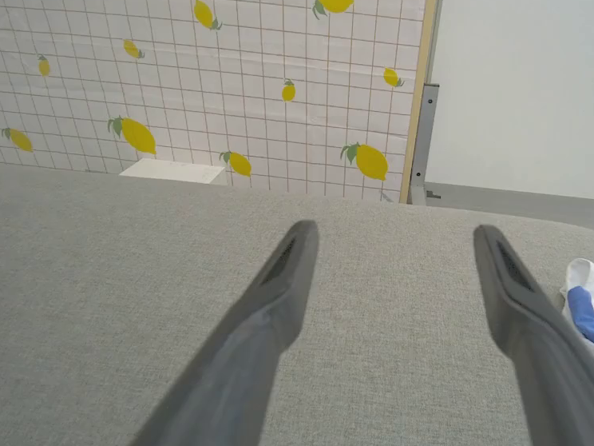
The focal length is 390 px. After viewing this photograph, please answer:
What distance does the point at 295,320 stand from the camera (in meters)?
0.090

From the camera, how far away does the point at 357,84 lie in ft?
2.866

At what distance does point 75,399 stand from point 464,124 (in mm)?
1013

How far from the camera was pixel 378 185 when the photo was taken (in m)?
0.997

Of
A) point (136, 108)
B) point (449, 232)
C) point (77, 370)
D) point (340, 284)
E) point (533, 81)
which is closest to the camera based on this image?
point (77, 370)

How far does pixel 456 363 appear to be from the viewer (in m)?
0.271

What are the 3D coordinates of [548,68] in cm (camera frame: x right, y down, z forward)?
(63.2, -39.3, 87.8)

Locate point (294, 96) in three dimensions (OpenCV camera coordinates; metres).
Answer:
(-0.005, -0.295, 0.927)

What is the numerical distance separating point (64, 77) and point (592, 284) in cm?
117.3

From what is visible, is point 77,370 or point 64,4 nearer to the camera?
point 77,370

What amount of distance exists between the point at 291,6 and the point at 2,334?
29.84 inches

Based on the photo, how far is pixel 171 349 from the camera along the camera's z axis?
0.297 meters

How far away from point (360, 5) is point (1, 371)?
799 millimetres

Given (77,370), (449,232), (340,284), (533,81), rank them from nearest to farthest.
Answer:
1. (77,370)
2. (340,284)
3. (449,232)
4. (533,81)

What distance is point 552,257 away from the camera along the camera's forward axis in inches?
14.99

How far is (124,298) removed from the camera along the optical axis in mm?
338

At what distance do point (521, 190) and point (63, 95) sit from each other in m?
1.254

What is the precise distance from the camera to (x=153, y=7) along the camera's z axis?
2.946 feet

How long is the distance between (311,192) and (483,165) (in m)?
0.502

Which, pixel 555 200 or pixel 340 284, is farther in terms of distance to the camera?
pixel 555 200

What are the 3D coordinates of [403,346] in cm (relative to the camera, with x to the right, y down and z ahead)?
(7.8, 9.1, 28.6)

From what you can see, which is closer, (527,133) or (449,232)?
(449,232)

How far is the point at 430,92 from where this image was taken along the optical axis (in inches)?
37.51
